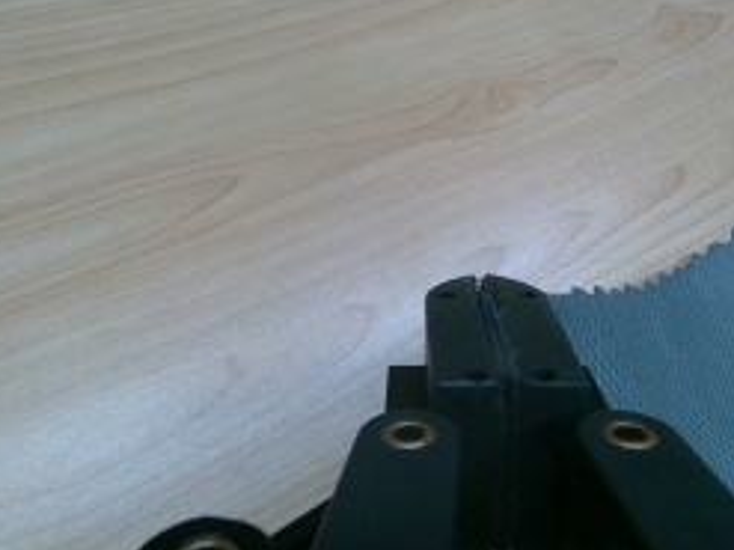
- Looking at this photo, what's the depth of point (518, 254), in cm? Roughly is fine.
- Approximately 21 centimetres
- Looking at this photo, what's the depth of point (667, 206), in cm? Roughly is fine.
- Approximately 23 centimetres
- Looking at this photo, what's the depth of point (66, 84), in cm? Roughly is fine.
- Approximately 24 centimetres
